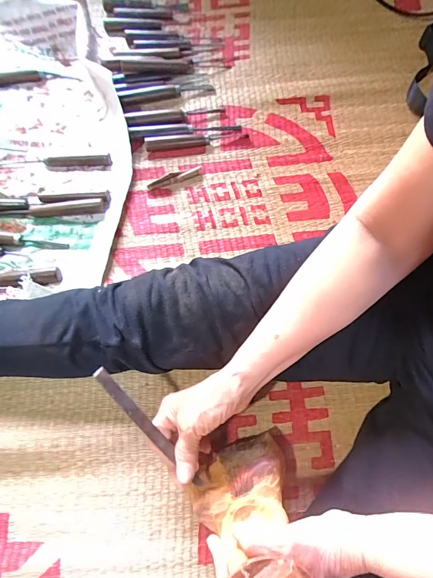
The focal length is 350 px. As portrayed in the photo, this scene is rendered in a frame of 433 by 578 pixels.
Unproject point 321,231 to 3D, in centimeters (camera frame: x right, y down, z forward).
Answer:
(15.9, -8.7, 52.4)

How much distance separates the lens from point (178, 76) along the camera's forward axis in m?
0.596

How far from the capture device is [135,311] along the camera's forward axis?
0.370 m

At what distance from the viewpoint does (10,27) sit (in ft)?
1.980

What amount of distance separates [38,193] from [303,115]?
447mm

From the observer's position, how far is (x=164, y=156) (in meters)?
0.557

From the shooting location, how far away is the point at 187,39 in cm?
61.1

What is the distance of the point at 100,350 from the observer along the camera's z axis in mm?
391

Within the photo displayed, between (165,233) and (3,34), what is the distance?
47.7 centimetres

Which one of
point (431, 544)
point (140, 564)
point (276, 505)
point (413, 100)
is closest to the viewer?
point (431, 544)

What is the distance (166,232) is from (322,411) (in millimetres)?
330

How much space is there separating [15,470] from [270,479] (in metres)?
0.306

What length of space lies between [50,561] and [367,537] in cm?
34.6

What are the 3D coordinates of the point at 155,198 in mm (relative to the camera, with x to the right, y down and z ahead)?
(-95, -139, 536)

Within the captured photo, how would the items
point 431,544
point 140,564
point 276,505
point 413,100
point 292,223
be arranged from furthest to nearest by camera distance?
point 413,100
point 292,223
point 140,564
point 276,505
point 431,544

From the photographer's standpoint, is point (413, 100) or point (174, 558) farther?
point (413, 100)

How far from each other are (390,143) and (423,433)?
17.42 inches

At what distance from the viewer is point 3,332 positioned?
15.96 inches

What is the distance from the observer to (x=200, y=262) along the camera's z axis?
1.310ft

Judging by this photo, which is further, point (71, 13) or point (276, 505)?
point (71, 13)

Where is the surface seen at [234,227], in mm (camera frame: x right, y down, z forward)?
(27, -93, 527)

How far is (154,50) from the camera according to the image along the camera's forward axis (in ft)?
1.963

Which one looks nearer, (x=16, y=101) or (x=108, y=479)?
(x=108, y=479)
